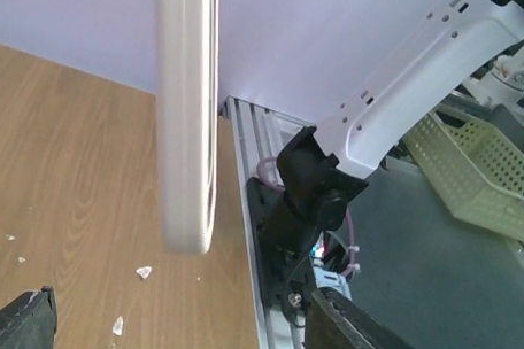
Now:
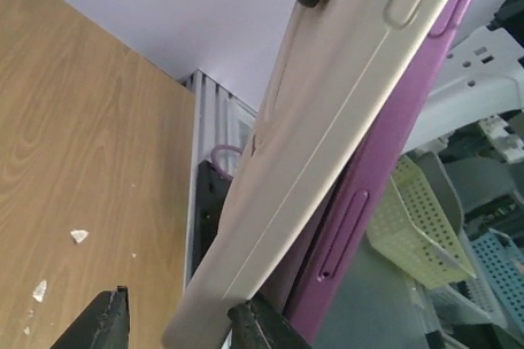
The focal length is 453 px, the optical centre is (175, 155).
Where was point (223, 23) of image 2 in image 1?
[237, 48]
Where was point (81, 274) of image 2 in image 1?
[152, 305]
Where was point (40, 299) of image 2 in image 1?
[120, 332]
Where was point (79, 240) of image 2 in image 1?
[145, 276]
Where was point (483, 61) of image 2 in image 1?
[459, 10]
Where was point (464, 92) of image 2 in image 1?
[451, 45]
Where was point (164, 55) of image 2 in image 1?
hidden
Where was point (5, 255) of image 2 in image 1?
[82, 301]
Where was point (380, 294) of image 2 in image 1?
[478, 263]
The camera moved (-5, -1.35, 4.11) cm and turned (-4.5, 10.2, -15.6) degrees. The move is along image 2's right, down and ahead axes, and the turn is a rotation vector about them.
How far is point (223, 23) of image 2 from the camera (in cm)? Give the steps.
Same point in image 1: (237, 48)
Lens distortion: small
With the camera's turn undone = (237, 48) rotated by (4.5, -10.2, 15.6) degrees = (189, 22)
Parallax in x = 189 - 223 = -34 px
Pixels from centre = 189 - 175 = 14 px
Depth = (focal length · move right - pixels from centre · move ahead) / parallax = (453 · (-5) - 14 · 4.11) / (-34) = (-2265 - 57.54) / (-34) = -2322.54 / (-34) = 68.3 cm
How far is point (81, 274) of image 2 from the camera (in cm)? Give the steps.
Same point in image 1: (152, 305)
Lens distortion: small
With the camera's turn undone = (152, 305) rotated by (4.5, -10.2, 15.6) degrees = (36, 248)
Parallax in x = 36 - 81 = -45 px
Pixels from centre = 36 - 175 = -139 px
Depth = (focal length · move right - pixels from centre · move ahead) / parallax = (453 · (-5) - (-139) · 4.11) / (-45) = (-2265 - (-571.29)) / (-45) = -1693.71 / (-45) = 37.6 cm
